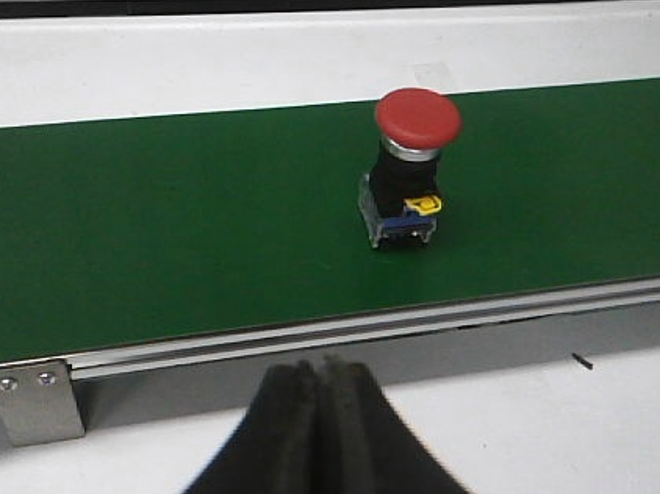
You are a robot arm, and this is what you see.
How wide is the red button where the fingers would close on it? Tell me briefly. -> A gripper closing on the red button needs an opening of about 37 millimetres.
The red button — depth? Tell me briefly. -> From the lens, the red button is about 335 millimetres away.
